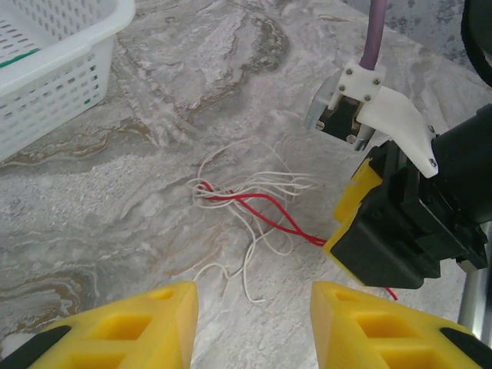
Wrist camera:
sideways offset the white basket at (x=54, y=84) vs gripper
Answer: Left: 150 millimetres.
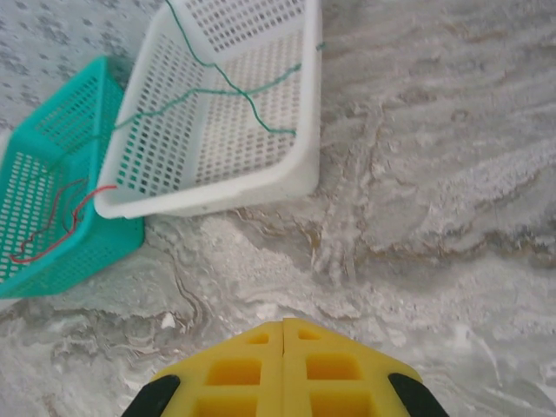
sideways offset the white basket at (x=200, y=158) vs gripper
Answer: Left: 109 millimetres.
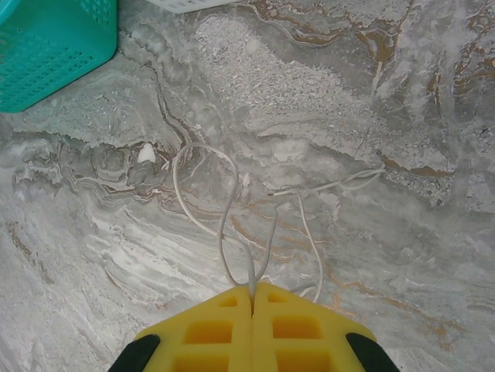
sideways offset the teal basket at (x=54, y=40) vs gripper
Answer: Left: 168 millimetres.
